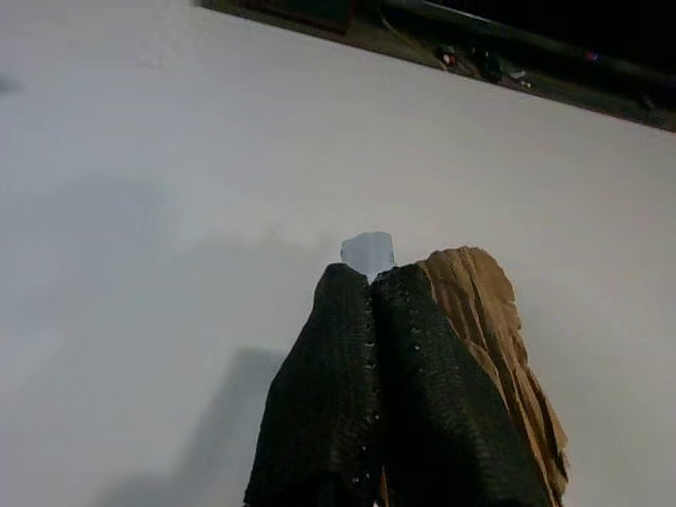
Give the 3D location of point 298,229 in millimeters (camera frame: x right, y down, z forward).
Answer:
(-23, -12, 249)

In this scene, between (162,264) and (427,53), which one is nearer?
(162,264)

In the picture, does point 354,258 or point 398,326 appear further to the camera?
point 354,258

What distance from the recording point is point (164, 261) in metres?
0.21

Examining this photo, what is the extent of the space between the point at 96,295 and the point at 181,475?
3.41 inches

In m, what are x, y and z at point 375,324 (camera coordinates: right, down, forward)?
(0.007, 0.013, 0.076)

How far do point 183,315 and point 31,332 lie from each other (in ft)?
0.18

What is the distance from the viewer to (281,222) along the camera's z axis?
25.0cm

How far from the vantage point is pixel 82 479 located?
134mm

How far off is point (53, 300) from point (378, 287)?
0.15 metres

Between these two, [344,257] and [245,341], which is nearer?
[344,257]

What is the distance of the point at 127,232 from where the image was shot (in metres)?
0.21

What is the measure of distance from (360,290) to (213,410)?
0.353ft

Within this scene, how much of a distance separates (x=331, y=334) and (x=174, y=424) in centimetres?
11.3

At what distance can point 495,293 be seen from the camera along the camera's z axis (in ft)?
0.44

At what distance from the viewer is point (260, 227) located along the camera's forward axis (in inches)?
9.50

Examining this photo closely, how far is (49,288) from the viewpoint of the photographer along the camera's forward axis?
179mm

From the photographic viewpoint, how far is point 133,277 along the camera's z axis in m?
0.20

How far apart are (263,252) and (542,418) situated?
0.519 ft

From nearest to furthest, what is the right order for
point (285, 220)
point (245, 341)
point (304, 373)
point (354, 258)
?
point (304, 373) → point (354, 258) → point (245, 341) → point (285, 220)

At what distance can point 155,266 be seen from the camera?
203 millimetres

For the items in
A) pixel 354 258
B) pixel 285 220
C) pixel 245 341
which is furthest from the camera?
pixel 285 220

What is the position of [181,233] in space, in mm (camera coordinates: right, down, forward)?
(-82, -9, 222)
